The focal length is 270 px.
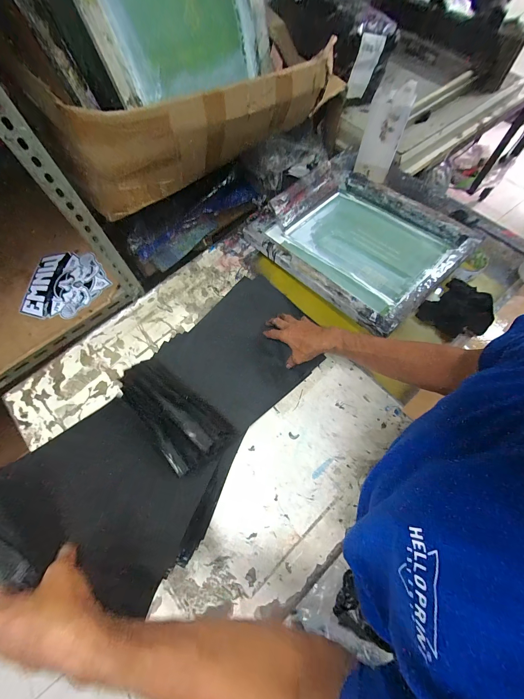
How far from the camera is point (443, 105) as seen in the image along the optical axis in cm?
88.6

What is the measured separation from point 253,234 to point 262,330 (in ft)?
0.85

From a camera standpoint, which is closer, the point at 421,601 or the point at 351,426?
the point at 421,601

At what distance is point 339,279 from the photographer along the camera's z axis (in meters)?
0.67

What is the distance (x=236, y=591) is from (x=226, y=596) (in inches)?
0.79

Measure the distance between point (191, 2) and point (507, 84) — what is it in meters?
1.03

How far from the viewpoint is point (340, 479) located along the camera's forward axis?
0.54 meters

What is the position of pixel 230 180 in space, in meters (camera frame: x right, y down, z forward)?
(-0.106, -0.576, 0.939)

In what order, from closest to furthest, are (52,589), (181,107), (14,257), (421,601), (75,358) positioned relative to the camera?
(421,601) < (52,589) < (181,107) < (75,358) < (14,257)

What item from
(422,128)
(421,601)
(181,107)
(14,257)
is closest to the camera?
(421,601)

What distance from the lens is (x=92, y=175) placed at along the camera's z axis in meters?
0.58

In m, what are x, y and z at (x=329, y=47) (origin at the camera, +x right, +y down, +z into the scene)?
(0.145, -0.650, 0.591)

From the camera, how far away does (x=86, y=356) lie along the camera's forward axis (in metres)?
0.66

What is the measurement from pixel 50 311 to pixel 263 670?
2.496ft

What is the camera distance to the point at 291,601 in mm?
467

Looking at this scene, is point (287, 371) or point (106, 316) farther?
point (106, 316)

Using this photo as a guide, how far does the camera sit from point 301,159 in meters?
0.98

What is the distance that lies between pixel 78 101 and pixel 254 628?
0.95m

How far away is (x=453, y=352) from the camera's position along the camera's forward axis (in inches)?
17.79

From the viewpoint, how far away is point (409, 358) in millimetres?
474

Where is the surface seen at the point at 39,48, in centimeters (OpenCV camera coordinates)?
(-41.8, -56.5, 51.7)

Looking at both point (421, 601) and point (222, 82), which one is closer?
point (421, 601)

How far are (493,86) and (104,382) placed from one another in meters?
1.49
